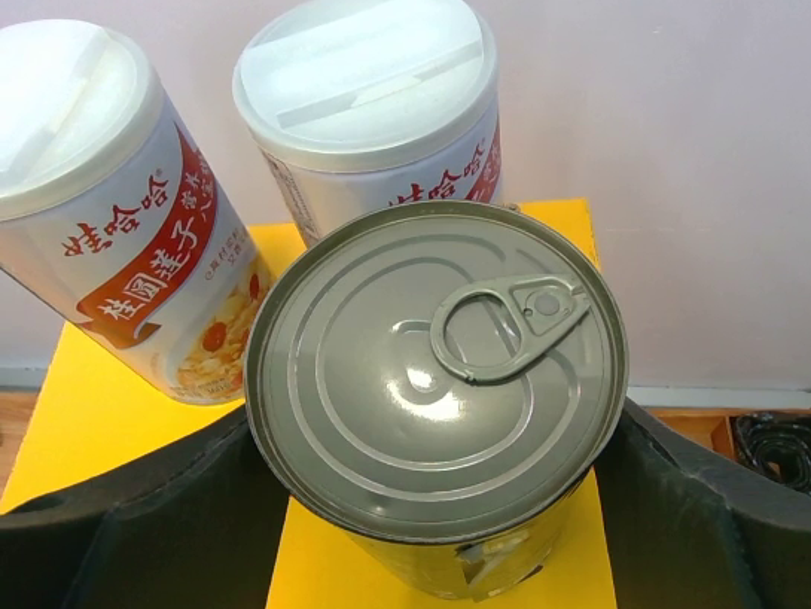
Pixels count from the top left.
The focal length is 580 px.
Q: How far must the fingertips go to be at the green can @ (438,356), in cm? Return JSON.
A: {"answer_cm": 4.3}
Q: If we only count the gripper's forward direction, how far is the white-lidded can @ (365,90) from the fingertips, in cm? Return JSON.
A: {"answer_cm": 4.7}
Q: Please report the left/right offset of the white-lidded can @ (365,90) from the gripper. Measure in cm. Return JSON. Use signs: + is right.
A: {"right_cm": -1.8}
